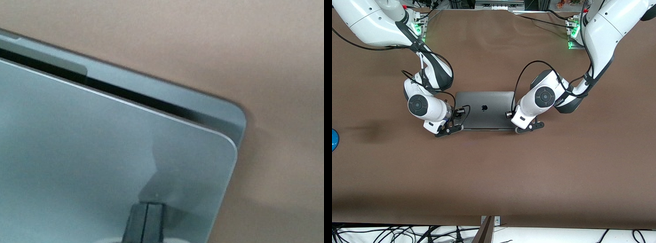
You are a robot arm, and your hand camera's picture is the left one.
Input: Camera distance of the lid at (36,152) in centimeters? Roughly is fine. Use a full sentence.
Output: Looking through the camera, the lid at (36,152) is about 19 cm away.
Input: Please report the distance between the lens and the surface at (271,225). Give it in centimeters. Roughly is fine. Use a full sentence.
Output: From where the picture was taken, the surface at (271,225) is about 19 cm away.
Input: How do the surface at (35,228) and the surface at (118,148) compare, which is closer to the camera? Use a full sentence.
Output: Of the two, the surface at (35,228) and the surface at (118,148), the one nearest the camera is the surface at (118,148).
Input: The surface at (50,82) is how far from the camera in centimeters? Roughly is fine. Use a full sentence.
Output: The camera sees the surface at (50,82) at a depth of 17 cm.
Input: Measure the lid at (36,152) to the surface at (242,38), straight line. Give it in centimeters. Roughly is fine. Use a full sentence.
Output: The Euclidean distance from the lid at (36,152) to the surface at (242,38) measures 12 cm.
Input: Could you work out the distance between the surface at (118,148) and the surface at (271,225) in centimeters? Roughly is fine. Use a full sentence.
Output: The distance of the surface at (118,148) from the surface at (271,225) is about 9 cm.
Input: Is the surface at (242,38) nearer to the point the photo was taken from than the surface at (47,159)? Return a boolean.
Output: True
